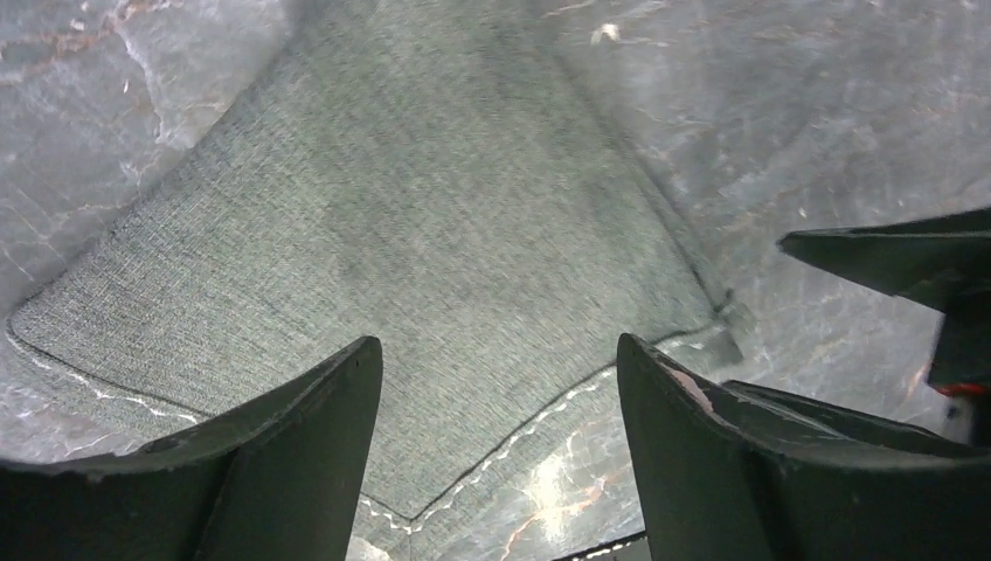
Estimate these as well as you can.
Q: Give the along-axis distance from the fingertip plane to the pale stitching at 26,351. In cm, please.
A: 3.2
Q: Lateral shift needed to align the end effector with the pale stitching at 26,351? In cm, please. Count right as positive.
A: -19.8
